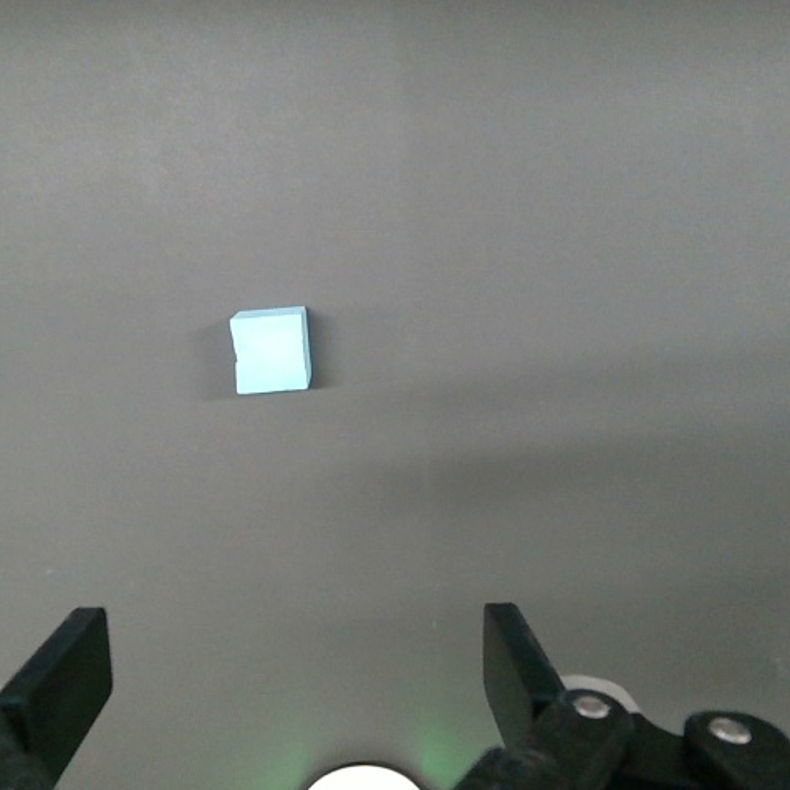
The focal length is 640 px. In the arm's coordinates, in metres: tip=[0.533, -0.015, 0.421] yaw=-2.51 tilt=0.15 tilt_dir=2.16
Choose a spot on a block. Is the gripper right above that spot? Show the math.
Block: at (270, 338)
Spot straight below the gripper: (330, 363)
Gap right in the picture ≈ -0.047 m
Gap up in the picture ≈ 0.031 m
Picture right, in the arm's axes = (cos(yaw), sin(yaw)) = (cos(-2.51), sin(-2.51)) = (-0.807, -0.590)
Picture up, in the arm's axes = (-sin(yaw), cos(yaw)) = (0.590, -0.807)
Move = gap right · picture right + gap up · picture up = -0.047 · (-0.807, -0.590) + 0.031 · (0.590, -0.807) = (0.056, 0.003) m
Target = tip + move = (0.533, -0.015) + (0.056, 0.003) = (0.589, -0.012) m
Length of the move = √(0.056² + 0.003²) = 0.056 m
Lined up (within 0.02 m)? 0.056 ≥ 0.02, so no
